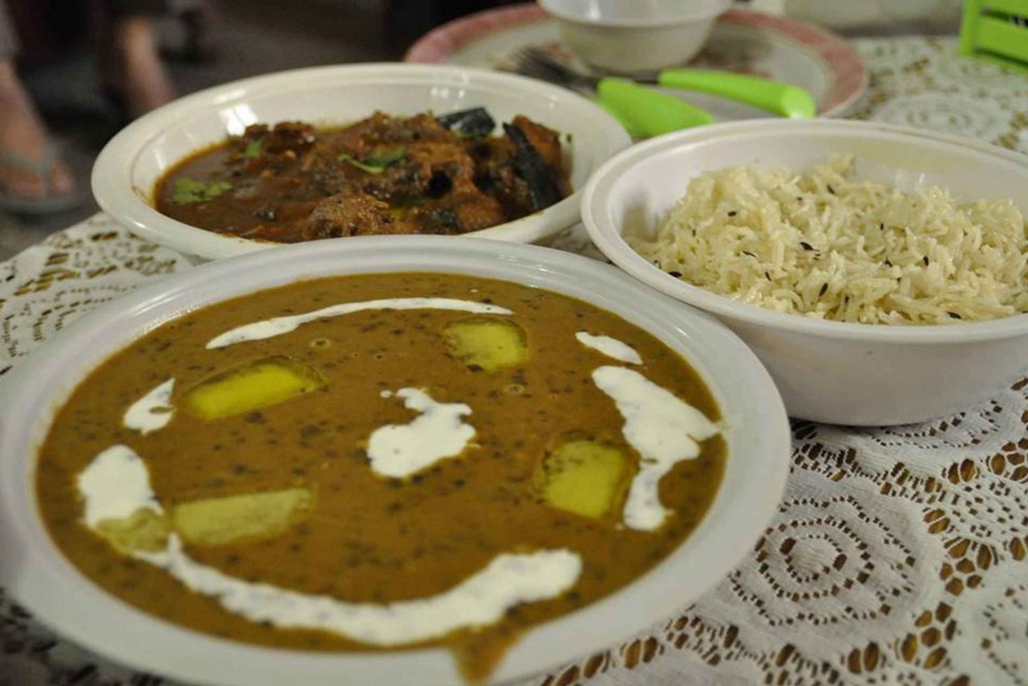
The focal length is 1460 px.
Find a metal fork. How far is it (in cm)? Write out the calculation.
Position in the image: (678, 80)
Opposite edges: (516, 62), (816, 105)
Size in pixels = √((816 - 516)² + (105 - 62)²) = 303 px
True size ≈ 14.1 cm
Distance = focal length · true size / size in pixels = 1460 · 14.1 / 303 = 67.9 cm
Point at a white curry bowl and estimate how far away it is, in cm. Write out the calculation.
Position in the image: (339, 109)
Opposite edges: (96, 158), (610, 117)
Size in pixels = √((610 - 96)² + (158 - 117)²) = 516 px
True size ≈ 22.8 cm
Distance = focal length · true size / size in pixels = 1460 · 22.8 / 516 = 64.5 cm
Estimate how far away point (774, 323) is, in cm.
47.5
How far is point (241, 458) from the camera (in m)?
0.453
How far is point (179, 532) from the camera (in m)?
0.433
